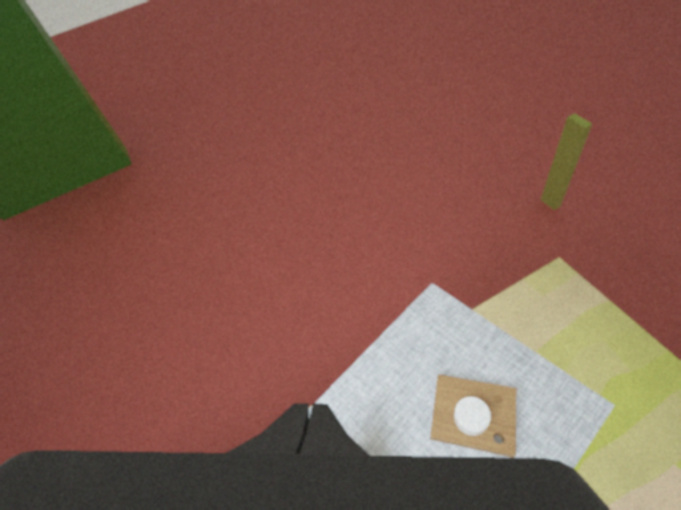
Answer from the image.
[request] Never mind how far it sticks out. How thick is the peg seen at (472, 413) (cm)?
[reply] 4.1 cm.
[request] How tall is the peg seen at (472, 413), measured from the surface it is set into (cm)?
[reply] 1.8 cm.
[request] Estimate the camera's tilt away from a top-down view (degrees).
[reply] 38 deg.
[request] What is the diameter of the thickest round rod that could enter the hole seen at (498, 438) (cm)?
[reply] 1.3 cm.
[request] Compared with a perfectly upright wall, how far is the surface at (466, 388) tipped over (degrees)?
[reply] 90 deg.
